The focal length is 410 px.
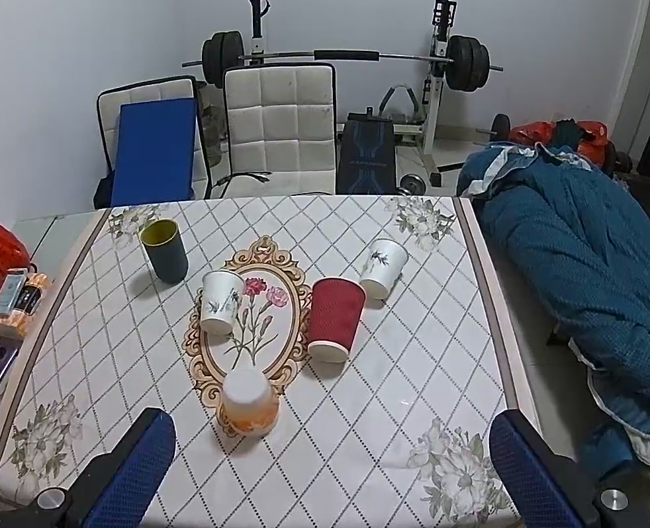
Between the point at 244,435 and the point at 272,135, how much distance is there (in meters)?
1.20

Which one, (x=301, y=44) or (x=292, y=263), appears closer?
(x=292, y=263)

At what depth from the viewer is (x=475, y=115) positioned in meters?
2.54

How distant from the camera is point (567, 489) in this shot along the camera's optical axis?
0.07 meters

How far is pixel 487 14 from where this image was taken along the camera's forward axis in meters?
2.01

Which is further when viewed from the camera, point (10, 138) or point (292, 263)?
point (10, 138)

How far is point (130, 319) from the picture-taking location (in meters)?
0.68

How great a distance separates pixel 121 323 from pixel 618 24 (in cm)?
319.4

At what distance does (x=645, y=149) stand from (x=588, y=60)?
97.5cm

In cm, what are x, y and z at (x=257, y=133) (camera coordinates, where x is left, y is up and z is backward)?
(25.1, 49.4, -147.2)

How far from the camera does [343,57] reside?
1.98m

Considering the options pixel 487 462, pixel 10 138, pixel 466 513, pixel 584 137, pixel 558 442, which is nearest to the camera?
pixel 466 513

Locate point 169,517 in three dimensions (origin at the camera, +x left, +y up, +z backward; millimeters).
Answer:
(210, -332, -438)

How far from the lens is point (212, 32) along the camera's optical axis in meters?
2.09

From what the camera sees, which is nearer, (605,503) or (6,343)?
(605,503)

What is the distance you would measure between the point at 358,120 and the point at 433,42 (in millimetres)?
662

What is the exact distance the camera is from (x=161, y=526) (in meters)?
0.43

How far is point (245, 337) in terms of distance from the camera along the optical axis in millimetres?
654

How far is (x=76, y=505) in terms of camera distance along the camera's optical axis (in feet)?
0.23

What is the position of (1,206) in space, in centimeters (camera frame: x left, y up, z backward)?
(88.1, 17.9, -85.3)

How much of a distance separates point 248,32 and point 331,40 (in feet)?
1.61

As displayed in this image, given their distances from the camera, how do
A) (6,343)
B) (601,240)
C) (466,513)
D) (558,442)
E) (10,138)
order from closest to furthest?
1. (466,513)
2. (6,343)
3. (10,138)
4. (558,442)
5. (601,240)

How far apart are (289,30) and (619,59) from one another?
227.8cm
